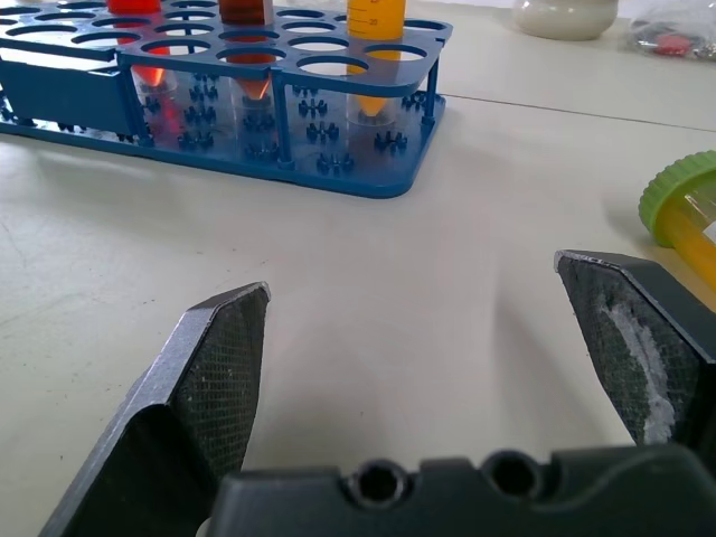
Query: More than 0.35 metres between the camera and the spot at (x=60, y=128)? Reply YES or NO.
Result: NO
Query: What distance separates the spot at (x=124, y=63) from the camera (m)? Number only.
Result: 0.186
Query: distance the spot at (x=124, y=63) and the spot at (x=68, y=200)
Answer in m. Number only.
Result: 0.063
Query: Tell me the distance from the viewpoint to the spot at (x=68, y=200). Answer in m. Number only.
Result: 0.179
